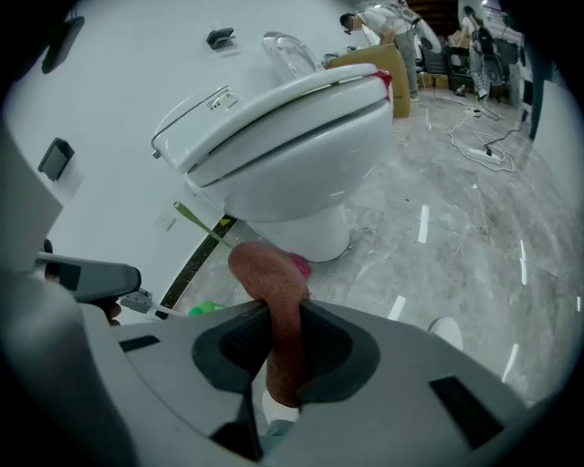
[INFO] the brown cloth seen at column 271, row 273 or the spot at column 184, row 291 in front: brown cloth seen at column 271, row 273
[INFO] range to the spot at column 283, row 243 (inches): 20
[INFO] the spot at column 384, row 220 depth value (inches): 17
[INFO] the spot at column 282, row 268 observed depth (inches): 4
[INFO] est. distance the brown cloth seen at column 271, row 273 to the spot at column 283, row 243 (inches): 16
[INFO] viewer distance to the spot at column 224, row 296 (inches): 22
